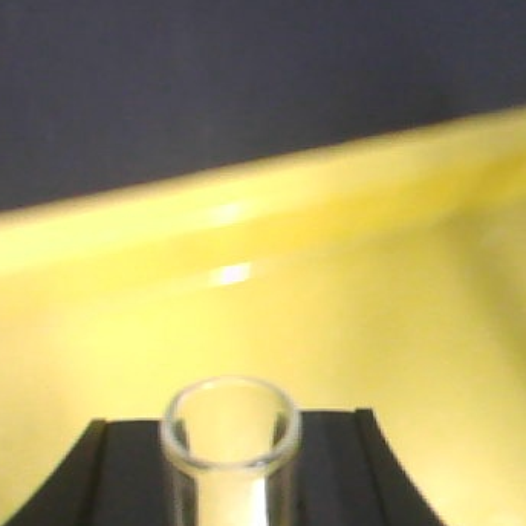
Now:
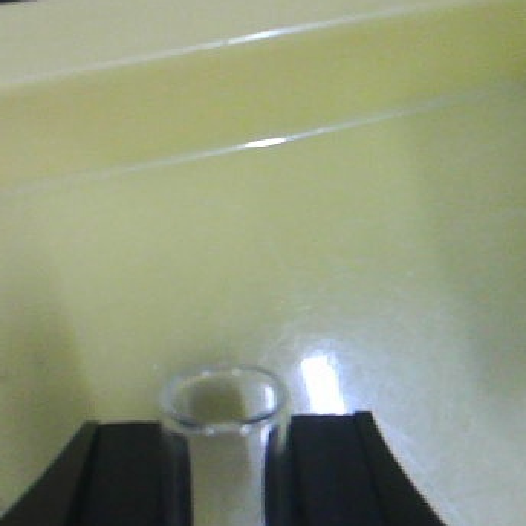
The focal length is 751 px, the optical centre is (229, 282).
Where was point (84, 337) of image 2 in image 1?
[61, 415]
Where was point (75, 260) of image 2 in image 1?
[54, 362]
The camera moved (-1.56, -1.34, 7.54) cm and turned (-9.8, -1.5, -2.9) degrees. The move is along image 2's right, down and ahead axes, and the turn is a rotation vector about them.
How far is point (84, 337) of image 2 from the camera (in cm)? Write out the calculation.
Same point in image 1: (61, 415)
Lens distortion: small
Corrected for the turn = (61, 415) rotated by (9.8, 1.5, 2.9) degrees = (81, 277)
Parallax in y = 277 - 337 = -60 px
Pixels from centre = 277 - 282 = -5 px
Depth = (focal length · move down - pixels from centre · move ahead) / parallax = (751 · (-1.34) - (-5) · 7.54) / (-60) = (-1006.34 - (-37.7)) / (-60) = -968.64 / (-60) = 16.1 cm
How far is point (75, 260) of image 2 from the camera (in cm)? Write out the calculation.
Same point in image 1: (54, 362)
Lens distortion: small
Corrected for the turn = (54, 362) rotated by (9.8, 1.5, 2.9) degrees = (75, 225)
Parallax in y = 225 - 260 = -35 px
Pixels from centre = 225 - 282 = -57 px
Depth = (focal length · move down - pixels from centre · move ahead) / parallax = (751 · (-1.34) - (-57) · 7.54) / (-35) = (-1006.34 - (-429.78)) / (-35) = -576.56 / (-35) = 16.5 cm
